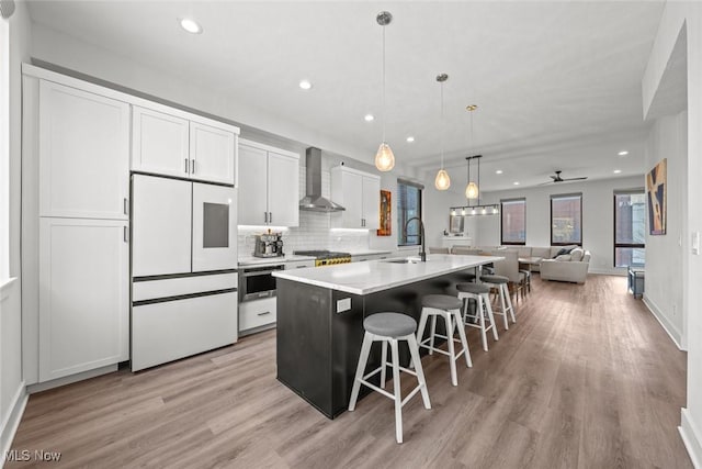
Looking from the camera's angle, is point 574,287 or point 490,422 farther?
point 574,287

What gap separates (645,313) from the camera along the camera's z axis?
13.9 feet

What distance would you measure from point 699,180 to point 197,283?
372 centimetres

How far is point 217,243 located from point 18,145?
5.05 ft

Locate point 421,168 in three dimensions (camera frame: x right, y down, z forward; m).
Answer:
(1.79, -1.67, 7.11)

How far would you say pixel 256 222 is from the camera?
3.73m

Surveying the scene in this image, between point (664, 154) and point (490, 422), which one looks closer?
point (490, 422)

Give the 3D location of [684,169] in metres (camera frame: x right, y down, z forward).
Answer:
(3.52, -0.68, 2.95)

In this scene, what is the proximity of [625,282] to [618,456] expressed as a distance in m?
7.67

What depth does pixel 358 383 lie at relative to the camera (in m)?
1.91

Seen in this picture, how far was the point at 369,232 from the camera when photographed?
19.6ft

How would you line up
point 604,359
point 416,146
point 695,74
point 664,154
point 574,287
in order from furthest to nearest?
point 574,287 → point 416,146 → point 664,154 → point 604,359 → point 695,74

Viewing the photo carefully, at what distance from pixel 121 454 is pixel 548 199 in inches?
447

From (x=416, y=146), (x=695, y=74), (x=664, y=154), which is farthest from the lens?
(x=416, y=146)

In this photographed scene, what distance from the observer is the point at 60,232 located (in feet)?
7.07

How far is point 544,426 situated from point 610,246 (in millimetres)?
9304

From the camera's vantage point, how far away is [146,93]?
9.55ft

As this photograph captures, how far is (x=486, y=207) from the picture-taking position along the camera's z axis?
18.0 feet

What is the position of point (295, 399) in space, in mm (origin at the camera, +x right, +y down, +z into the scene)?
(-408, 1213, 2066)

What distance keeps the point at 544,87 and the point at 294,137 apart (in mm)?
3276

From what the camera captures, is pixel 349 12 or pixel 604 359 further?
pixel 604 359

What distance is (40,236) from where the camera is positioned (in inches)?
81.7

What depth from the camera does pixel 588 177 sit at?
794cm
